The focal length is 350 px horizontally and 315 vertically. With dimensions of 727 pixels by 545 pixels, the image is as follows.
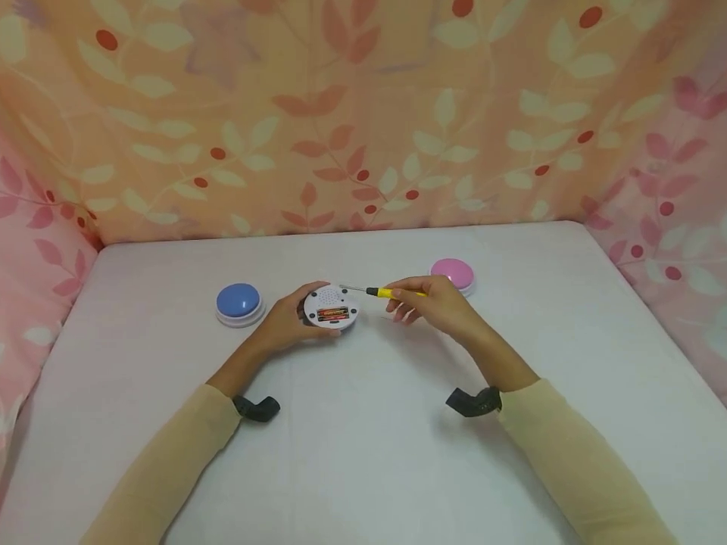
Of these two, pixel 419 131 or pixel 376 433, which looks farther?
pixel 419 131

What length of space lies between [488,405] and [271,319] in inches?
12.04

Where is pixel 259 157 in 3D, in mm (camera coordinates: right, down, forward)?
(-173, -212, 573)

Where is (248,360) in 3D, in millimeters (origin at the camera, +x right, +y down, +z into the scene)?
(-161, 136, 479)

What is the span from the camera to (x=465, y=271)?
0.650 meters

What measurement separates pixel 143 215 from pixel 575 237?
86.4 centimetres

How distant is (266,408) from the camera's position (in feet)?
1.566

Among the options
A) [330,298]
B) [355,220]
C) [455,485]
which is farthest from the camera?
[355,220]

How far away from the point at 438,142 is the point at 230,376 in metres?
0.518

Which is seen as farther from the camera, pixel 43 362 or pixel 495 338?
pixel 43 362

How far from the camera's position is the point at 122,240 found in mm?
688

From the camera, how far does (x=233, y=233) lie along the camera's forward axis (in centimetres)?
72.6

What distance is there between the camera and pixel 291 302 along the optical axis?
1.794ft

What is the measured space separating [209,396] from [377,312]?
300mm

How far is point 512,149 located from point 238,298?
54.8 cm

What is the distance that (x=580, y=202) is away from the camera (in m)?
0.790

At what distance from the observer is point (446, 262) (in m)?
0.666

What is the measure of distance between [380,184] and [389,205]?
6.2 cm

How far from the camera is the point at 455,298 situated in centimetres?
48.3

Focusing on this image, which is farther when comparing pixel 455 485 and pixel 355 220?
pixel 355 220

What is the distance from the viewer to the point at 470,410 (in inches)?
17.03

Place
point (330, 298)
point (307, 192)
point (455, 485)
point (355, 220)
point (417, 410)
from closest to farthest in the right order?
point (455, 485) → point (417, 410) → point (330, 298) → point (307, 192) → point (355, 220)

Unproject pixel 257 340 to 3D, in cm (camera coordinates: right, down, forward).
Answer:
(-15.1, 10.8, 48.9)
